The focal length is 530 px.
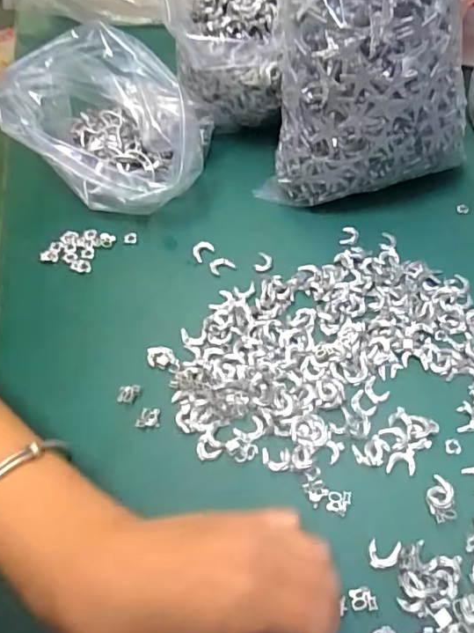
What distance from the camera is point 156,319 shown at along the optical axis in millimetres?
401

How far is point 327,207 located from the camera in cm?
45.2

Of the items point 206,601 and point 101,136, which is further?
point 101,136

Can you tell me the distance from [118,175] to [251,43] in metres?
0.156

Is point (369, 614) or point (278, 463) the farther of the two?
point (278, 463)

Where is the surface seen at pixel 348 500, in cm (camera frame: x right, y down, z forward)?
(6.8, 10.9, 31.7)

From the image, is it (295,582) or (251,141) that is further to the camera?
(251,141)

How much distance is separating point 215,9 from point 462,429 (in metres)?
0.387

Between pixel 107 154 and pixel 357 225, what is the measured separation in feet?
0.713

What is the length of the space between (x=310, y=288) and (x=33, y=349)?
0.656 ft

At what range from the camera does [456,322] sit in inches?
14.81

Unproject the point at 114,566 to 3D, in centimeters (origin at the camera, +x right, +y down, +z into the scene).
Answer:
(-4.8, 10.3, 23.9)

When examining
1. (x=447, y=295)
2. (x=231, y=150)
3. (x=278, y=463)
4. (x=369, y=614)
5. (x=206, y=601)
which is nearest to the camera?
(x=206, y=601)

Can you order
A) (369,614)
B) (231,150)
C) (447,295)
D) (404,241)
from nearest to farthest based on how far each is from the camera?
(369,614) → (447,295) → (404,241) → (231,150)

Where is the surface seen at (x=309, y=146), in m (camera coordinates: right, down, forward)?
(0.057, -0.132, 0.398)

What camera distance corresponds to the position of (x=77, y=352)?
390 mm

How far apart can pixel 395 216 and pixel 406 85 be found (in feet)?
0.422

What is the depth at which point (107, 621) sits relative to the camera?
23.0 cm

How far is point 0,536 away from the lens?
26.5cm

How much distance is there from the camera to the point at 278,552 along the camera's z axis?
24.2cm

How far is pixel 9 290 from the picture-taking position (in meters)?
0.425

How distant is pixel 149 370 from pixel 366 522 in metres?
0.172

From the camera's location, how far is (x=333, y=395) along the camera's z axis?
0.344 m
